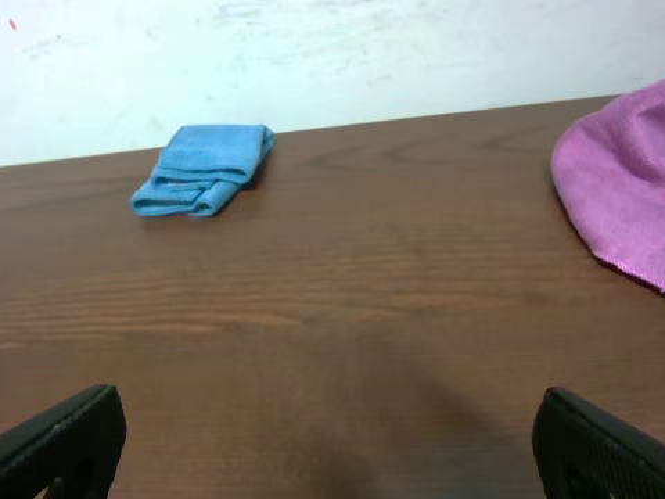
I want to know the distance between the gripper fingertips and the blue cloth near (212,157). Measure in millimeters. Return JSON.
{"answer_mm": 431}
